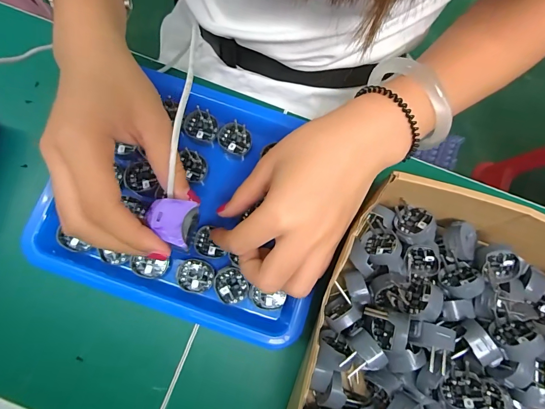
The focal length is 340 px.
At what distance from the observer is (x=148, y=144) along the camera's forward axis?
20.0 centimetres

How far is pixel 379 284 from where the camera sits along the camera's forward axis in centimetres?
25.2

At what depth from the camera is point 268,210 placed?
0.646ft

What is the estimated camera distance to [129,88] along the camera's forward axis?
0.189 m

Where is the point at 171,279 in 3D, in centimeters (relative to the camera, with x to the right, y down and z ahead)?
(-8.0, 5.9, 26.9)

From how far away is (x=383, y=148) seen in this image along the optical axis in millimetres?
207

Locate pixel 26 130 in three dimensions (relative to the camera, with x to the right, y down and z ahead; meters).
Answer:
(-0.214, -0.064, 0.296)

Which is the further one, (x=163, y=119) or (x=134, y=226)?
(x=163, y=119)

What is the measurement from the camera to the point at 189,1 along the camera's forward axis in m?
0.314

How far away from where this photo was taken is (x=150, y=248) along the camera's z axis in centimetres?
18.3

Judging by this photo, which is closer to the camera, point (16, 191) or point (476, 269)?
point (476, 269)

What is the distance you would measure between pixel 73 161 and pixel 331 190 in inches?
5.35

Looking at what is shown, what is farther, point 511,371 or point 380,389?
point 380,389

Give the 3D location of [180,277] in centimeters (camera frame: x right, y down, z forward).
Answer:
(-7.1, 5.6, 26.3)

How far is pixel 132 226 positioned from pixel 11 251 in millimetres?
182

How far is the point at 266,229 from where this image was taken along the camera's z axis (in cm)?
19.6

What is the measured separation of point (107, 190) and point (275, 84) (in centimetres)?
19.7

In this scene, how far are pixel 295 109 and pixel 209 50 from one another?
10.1cm

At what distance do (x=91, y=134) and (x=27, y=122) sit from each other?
0.181 m

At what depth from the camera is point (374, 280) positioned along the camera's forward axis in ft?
0.835

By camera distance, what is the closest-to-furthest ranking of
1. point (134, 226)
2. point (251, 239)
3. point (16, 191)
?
point (134, 226)
point (251, 239)
point (16, 191)

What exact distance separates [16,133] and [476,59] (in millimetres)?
359

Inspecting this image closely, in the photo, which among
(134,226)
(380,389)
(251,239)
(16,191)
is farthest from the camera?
(16,191)
